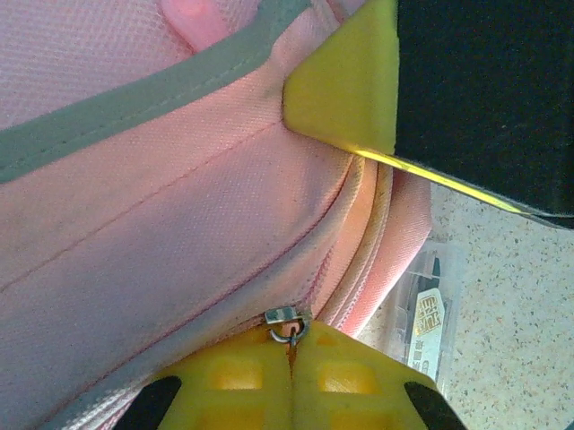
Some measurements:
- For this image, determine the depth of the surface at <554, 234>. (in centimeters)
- 27.0 centimeters
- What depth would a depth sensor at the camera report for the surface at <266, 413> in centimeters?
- 5.5 centimeters
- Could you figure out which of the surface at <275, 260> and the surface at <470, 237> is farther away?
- the surface at <470, 237>
